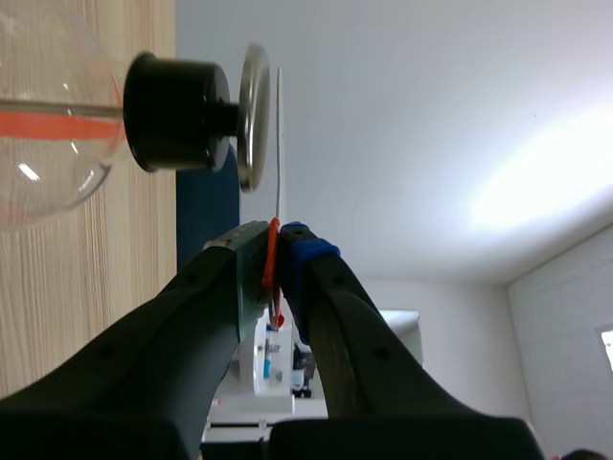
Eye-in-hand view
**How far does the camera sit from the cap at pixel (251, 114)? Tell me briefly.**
Roughly 11 cm from the viewpoint.

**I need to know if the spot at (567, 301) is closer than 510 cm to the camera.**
yes

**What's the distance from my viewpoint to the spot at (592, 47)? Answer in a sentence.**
It's 108 cm away.

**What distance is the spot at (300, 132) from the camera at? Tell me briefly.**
146 cm from the camera.

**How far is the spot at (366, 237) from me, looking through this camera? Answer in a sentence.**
It's 223 cm away.

